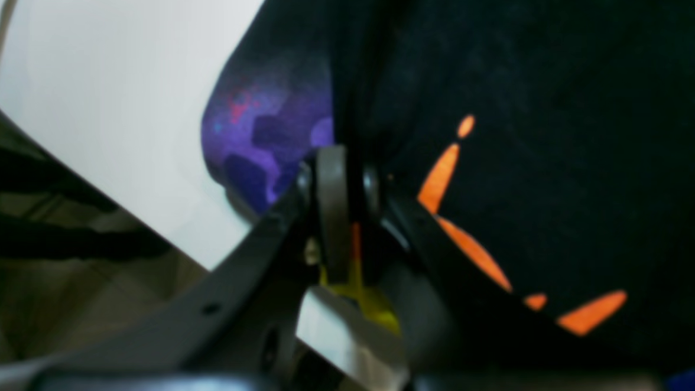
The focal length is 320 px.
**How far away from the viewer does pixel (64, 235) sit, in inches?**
32.9 in

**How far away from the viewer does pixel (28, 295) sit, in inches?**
45.3 in

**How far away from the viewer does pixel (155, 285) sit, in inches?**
39.9 in

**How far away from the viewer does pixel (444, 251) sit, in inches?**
2.8 in

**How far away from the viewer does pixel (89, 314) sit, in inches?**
42.0 in

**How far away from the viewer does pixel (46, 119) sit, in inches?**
7.8 in

